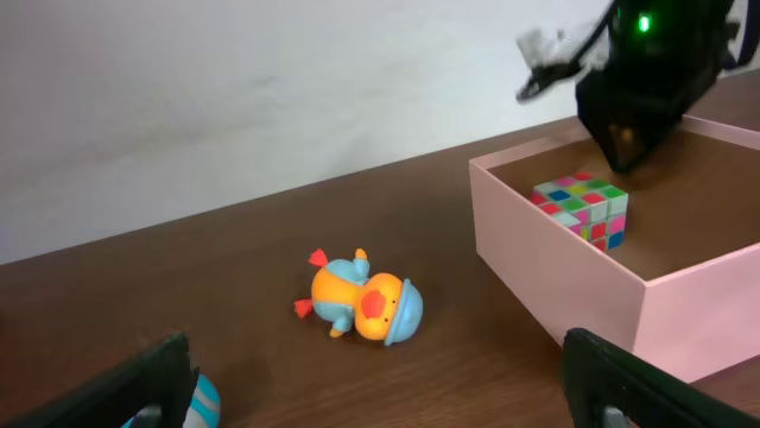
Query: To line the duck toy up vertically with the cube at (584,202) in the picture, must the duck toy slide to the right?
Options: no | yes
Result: yes
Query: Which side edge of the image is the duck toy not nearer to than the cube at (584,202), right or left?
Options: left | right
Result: right
